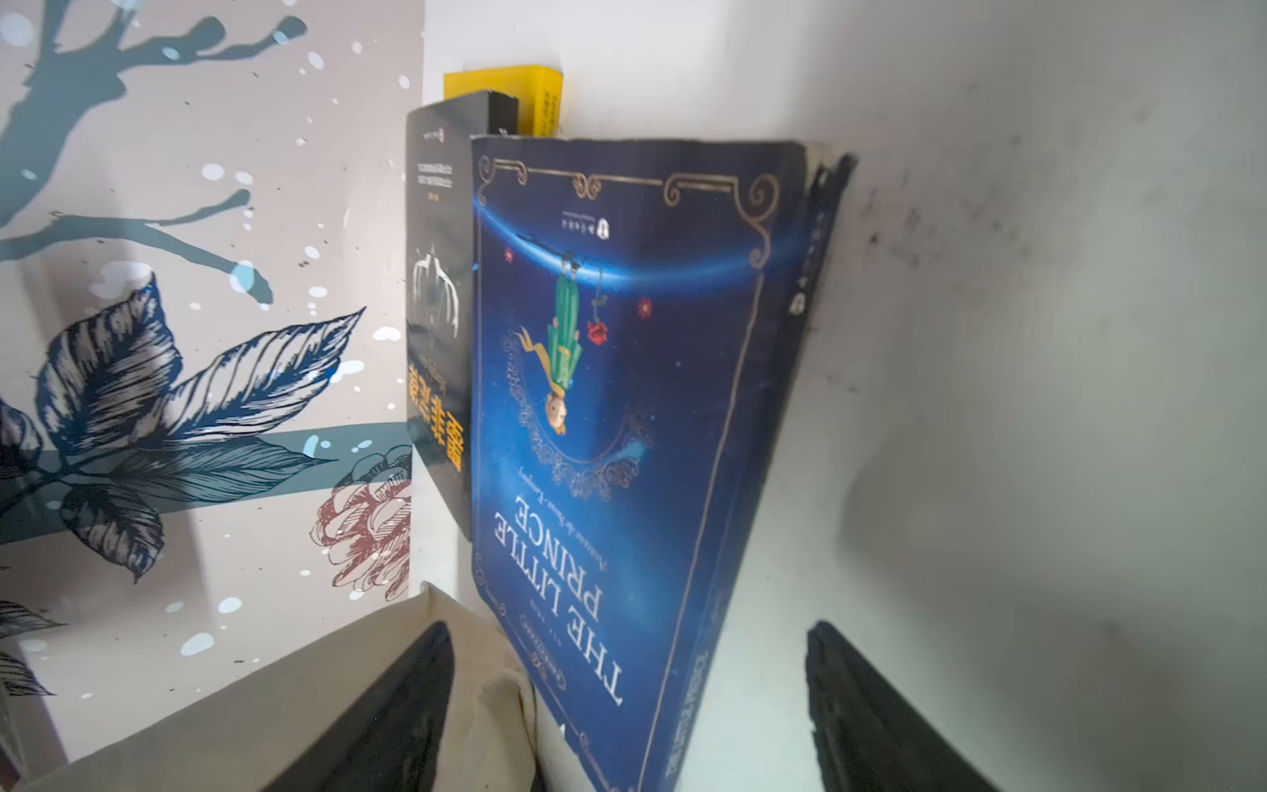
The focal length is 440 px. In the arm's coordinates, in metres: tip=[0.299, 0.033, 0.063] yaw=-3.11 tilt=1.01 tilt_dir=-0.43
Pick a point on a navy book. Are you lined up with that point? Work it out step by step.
Navy book: at (649, 249)
Going straight down, the gripper lands at: (788, 574)
Offset right in the image ≈ -0.022 m
Offset up in the image ≈ 0.084 m
Image right, in the arm's axes = (cos(yaw), sin(yaw)) = (cos(-3.11), sin(-3.11)) = (-1.000, -0.032)
Image up, in the arm's axes = (-sin(yaw), cos(yaw)) = (0.032, -1.000)
Move = offset right · image right + offset up · image up = -0.022 · (-1.000, -0.032) + 0.084 · (0.032, -1.000) = (0.025, -0.083) m
Goal = tip + move = (0.299, 0.033) + (0.025, -0.083) = (0.324, -0.050) m
Distance to move = √(0.025² + (-0.083)²) = 0.087 m
Lined up (within 0.02 m)? 0.087 ≥ 0.02, so no
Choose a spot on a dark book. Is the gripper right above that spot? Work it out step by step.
Dark book: at (442, 127)
Going straight down, the gripper lands at: (788, 574)
Offset right in the image ≈ -0.177 m
Offset up in the image ≈ 0.166 m
Image right, in the arm's axes = (cos(yaw), sin(yaw)) = (cos(-3.11), sin(-3.11)) = (-1.000, -0.032)
Image up, in the arm's axes = (-sin(yaw), cos(yaw)) = (0.032, -1.000)
Move = offset right · image right + offset up · image up = -0.177 · (-1.000, -0.032) + 0.166 · (0.032, -1.000) = (0.182, -0.160) m
Goal = tip + move = (0.299, 0.033) + (0.182, -0.160) = (0.481, -0.127) m
Distance to move = √(0.182² + (-0.160)²) = 0.242 m
Lined up (within 0.02 m)? 0.242 ≥ 0.02, so no
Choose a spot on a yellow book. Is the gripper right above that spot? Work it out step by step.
Yellow book: at (534, 84)
Going straight down, the gripper lands at: (788, 574)
Offset right in the image ≈ -0.126 m
Offset up in the image ≈ 0.172 m
Image right, in the arm's axes = (cos(yaw), sin(yaw)) = (cos(-3.11), sin(-3.11)) = (-1.000, -0.032)
Image up, in the arm's axes = (-sin(yaw), cos(yaw)) = (0.032, -1.000)
Move = offset right · image right + offset up · image up = -0.126 · (-1.000, -0.032) + 0.172 · (0.032, -1.000) = (0.132, -0.168) m
Goal = tip + move = (0.299, 0.033) + (0.132, -0.168) = (0.431, -0.135) m
Distance to move = √(0.132² + (-0.168)²) = 0.214 m
Lined up (within 0.02 m)? 0.214 ≥ 0.02, so no
